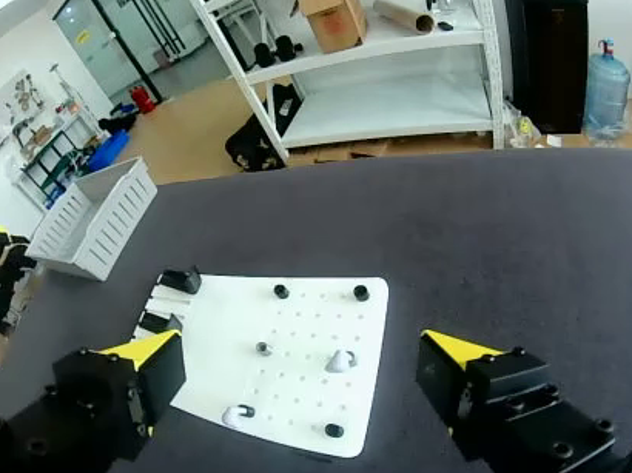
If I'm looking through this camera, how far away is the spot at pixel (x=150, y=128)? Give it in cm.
Around 335.5 cm.
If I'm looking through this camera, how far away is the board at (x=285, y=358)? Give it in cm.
Around 27.8 cm.
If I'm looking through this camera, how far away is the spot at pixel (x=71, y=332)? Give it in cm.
Around 41.7 cm.
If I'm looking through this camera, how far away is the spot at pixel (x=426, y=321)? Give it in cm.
Around 25.8 cm.
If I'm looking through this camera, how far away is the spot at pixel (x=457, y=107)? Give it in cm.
Around 136.1 cm.
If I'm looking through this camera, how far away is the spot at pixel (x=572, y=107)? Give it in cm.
Around 106.0 cm.
